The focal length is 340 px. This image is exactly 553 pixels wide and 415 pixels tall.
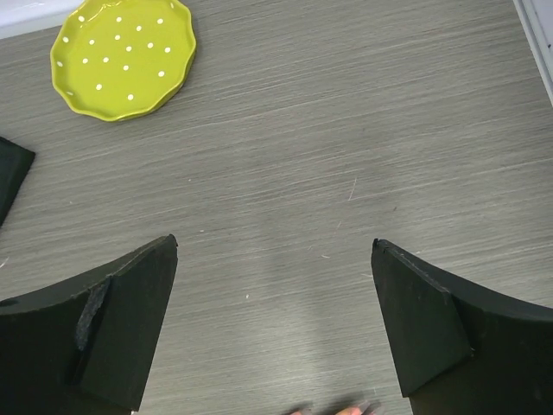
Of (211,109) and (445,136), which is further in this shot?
(211,109)

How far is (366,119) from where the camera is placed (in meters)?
0.394

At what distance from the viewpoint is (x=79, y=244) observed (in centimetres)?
40.2

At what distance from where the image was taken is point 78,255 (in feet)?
1.309

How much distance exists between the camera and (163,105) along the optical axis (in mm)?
426

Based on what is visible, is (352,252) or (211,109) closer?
(352,252)

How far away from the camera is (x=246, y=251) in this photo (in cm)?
37.8

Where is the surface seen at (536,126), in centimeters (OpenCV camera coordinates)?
(28.7, -8.9, 37.2)

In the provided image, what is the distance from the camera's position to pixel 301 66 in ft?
1.367

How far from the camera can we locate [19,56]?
1.533 ft

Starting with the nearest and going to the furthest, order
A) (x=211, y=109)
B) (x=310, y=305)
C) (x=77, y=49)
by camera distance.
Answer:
(x=310, y=305) → (x=211, y=109) → (x=77, y=49)

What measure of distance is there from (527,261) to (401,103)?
0.216 meters

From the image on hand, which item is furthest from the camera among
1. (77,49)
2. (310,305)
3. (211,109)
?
(77,49)

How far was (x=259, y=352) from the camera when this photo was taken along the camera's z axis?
1.165 feet

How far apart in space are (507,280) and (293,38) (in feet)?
1.213

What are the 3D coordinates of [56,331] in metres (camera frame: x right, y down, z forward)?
(-0.047, 0.027, 0.072)

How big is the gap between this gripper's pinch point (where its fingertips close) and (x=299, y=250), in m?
0.226

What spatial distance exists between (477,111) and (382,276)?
339 mm

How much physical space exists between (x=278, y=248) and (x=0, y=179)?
359mm

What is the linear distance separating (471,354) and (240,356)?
0.322 meters

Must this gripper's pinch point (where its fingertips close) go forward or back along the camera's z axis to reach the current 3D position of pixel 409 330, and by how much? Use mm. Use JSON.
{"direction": "back", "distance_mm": 44}

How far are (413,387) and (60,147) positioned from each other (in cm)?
47.8

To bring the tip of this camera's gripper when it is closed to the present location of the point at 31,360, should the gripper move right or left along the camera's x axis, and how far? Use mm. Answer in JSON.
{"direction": "left", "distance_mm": 45}

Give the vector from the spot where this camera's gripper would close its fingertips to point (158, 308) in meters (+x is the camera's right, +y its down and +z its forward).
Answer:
(-0.043, 0.021, -0.019)

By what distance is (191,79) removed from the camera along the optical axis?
1.410ft

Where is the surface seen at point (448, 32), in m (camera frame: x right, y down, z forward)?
(0.207, -0.211, 0.406)

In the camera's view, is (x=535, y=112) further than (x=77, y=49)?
No
